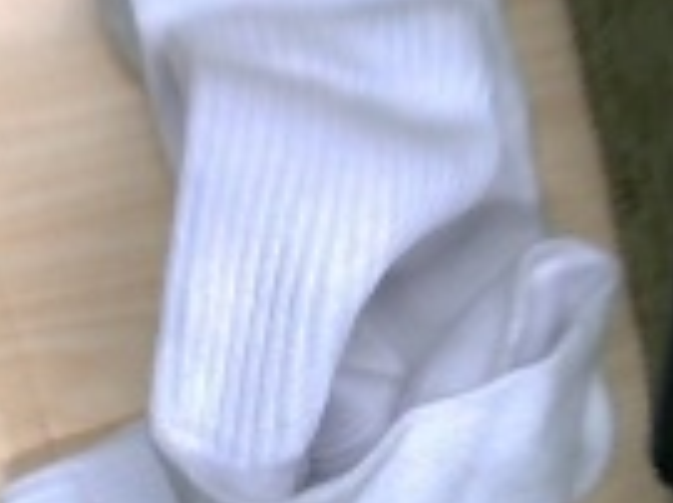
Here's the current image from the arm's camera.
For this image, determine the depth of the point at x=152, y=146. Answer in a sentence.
Measured from the camera, the point at x=152, y=146 is 249 millimeters away.

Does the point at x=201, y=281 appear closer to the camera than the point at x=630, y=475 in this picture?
yes

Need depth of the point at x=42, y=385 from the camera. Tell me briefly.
The depth at the point at x=42, y=385 is 246 millimeters.

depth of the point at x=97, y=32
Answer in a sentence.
As far as I can tell, the point at x=97, y=32 is 247 millimeters from the camera.

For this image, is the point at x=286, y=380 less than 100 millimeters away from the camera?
no

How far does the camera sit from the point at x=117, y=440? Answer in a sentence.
The point at x=117, y=440 has a depth from the camera of 246 millimeters.

